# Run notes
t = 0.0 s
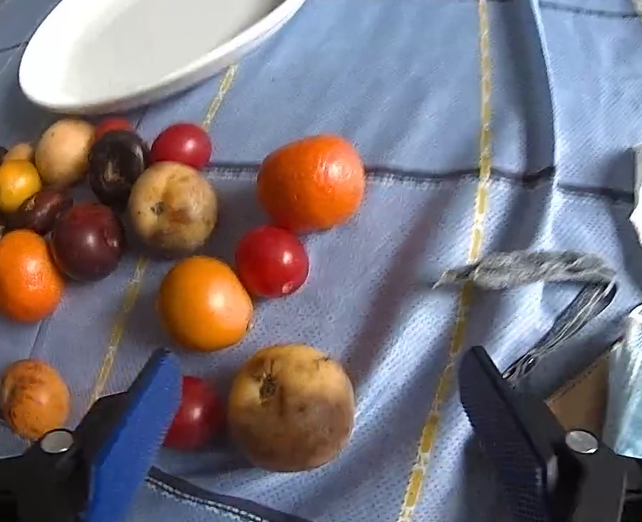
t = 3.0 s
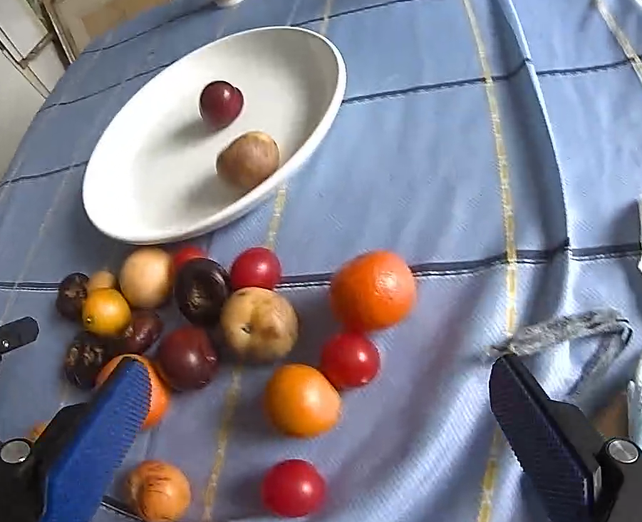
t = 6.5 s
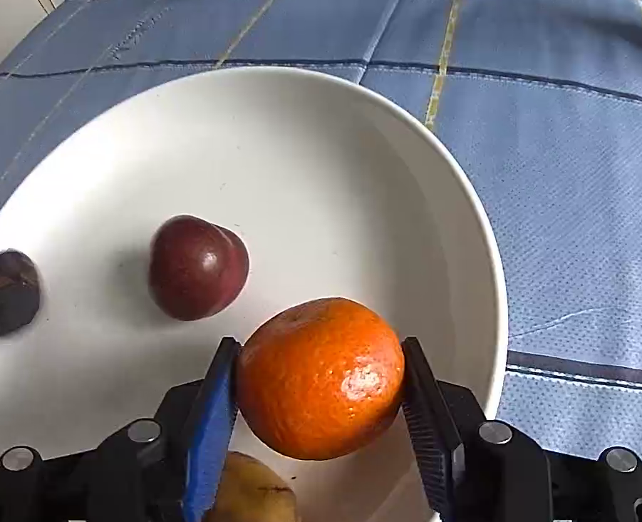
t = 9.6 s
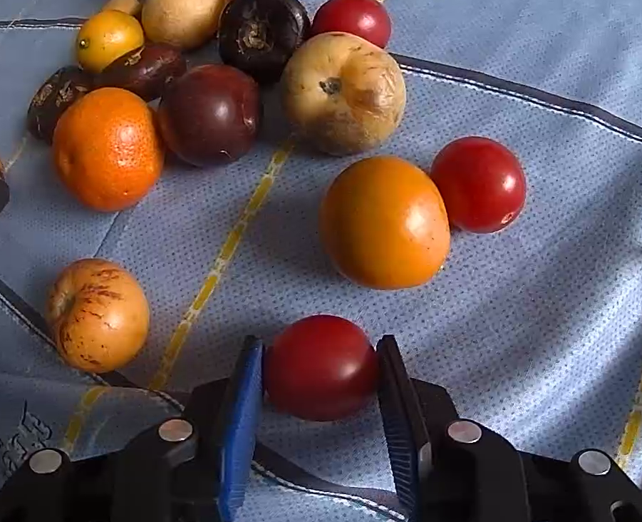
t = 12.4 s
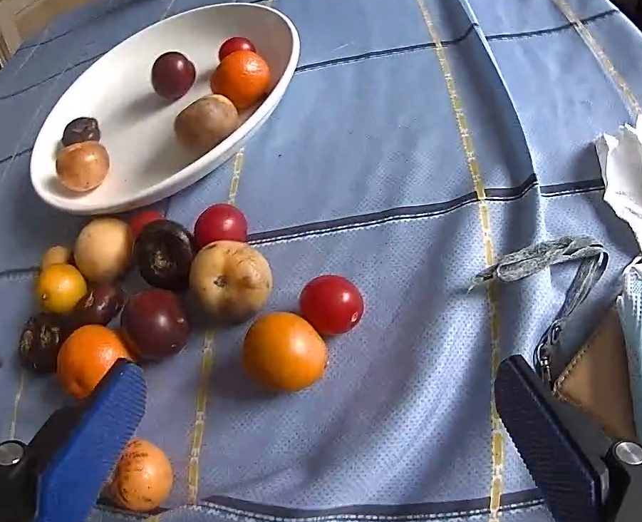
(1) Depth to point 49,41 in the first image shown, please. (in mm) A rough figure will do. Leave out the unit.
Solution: 291
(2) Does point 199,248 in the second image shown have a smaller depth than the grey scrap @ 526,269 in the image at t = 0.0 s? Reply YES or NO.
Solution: NO
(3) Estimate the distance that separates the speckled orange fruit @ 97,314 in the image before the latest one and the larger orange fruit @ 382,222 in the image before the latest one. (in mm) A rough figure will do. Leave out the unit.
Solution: 90
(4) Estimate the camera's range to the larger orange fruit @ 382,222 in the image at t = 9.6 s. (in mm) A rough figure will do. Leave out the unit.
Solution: 112
